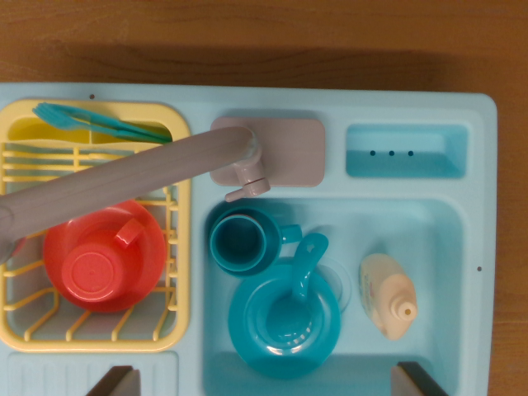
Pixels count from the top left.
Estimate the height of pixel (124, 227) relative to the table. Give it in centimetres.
8.4
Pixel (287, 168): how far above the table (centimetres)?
12.1
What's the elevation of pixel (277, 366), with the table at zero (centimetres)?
5.6
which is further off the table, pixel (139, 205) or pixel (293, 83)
pixel (139, 205)
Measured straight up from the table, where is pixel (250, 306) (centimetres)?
5.4
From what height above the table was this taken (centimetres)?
48.1
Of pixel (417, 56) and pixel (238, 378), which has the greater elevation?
pixel (238, 378)
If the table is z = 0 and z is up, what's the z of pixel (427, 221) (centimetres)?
4.5
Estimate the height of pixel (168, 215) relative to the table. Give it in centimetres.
5.8
